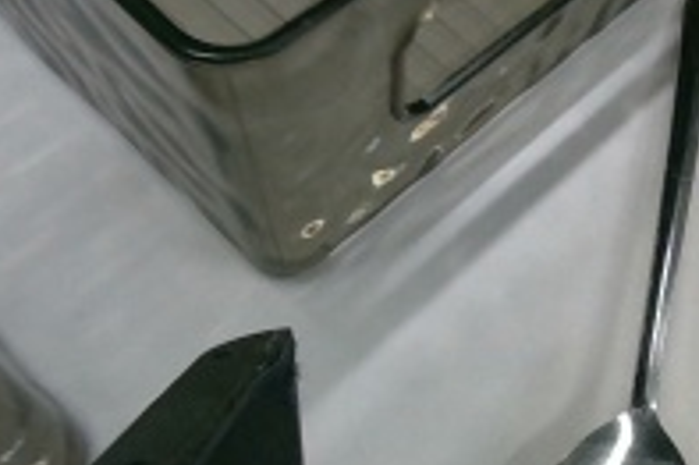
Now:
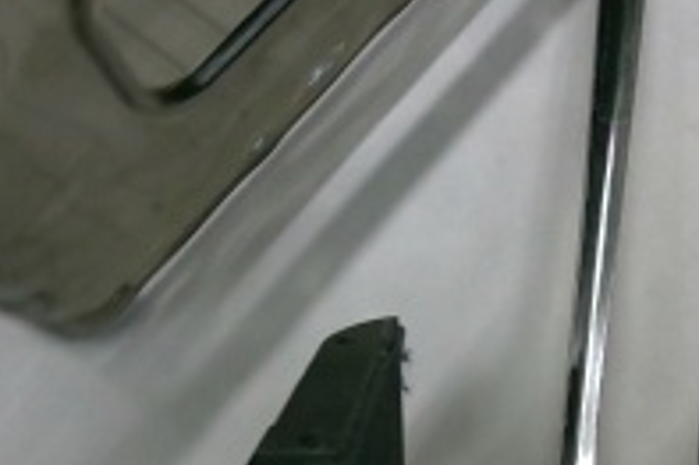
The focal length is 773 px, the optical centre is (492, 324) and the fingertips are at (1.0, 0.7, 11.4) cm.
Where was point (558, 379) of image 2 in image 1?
[632, 342]
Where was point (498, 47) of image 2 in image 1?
[598, 120]
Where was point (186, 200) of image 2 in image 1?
[381, 187]
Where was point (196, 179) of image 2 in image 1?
[394, 173]
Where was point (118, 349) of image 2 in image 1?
[311, 289]
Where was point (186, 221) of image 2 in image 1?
[376, 203]
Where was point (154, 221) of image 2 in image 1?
[362, 198]
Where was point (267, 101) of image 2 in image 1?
[453, 126]
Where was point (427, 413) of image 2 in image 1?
[531, 364]
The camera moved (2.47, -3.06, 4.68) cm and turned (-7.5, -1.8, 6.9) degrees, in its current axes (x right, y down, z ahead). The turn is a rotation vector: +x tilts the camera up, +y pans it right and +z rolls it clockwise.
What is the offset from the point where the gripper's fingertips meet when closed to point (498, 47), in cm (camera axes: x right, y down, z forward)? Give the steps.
In image 1: (598, 120)
Lens distortion: small
With the camera's turn undone = (598, 120) rotated by (7.5, 1.8, -6.9) degrees = (595, -7)
Disparity in x = 595 - 498 = 97 px
Pixels from centre = 595 - 492 = 103 px
Depth = (focal length · move right - pixels from centre · move ahead) / disparity = (773 · 2.47 - 103 · 4.68) / 97 = (1909.31 - 482.04) / 97 = 1427.27 / 97 = 14.7 cm
Right of the camera = (x - centre x) · depth / focal length = (498 - 492) · 14.7 / 773 = 0.1 cm
Down from the camera = (y - centre y) · depth / focal length = (47 - 324) · 14.7 / 773 = -5.3 cm
Offset = (right, down, depth) - fingertips = (0.1, -5.3, 14.7) - (1.0, 0.7, 11.4) = (-0.9, -6.0, 3.3) cm
Would the fingertips close on that exact spot? no
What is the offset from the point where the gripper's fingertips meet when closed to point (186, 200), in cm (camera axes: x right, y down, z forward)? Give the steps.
In image 1: (381, 187)
Lens distortion: small
With the camera's turn undone = (381, 187) rotated by (7.5, 1.8, -6.9) degrees = (380, 94)
Disparity in x = 380 - 186 = 194 px
Pixels from centre = 380 - 492 = -112 px
Depth = (focal length · move right - pixels from centre · move ahead) / disparity = (773 · 2.47 - (-112) · 4.68) / 194 = (1909.31 - (-524.16)) / 194 = 2433.47 / 194 = 12.5 cm
Right of the camera = (x - centre x) · depth / focal length = (186 - 492) · 12.5 / 773 = -4.9 cm
Down from the camera = (y - centre y) · depth / focal length = (200 - 324) · 12.5 / 773 = -2.0 cm
Offset = (right, down, depth) - fingertips = (-4.9, -2.0, 12.5) - (1.0, 0.7, 11.4) = (-5.9, -2.7, 1.1) cm
Would the fingertips close on that exact spot? no
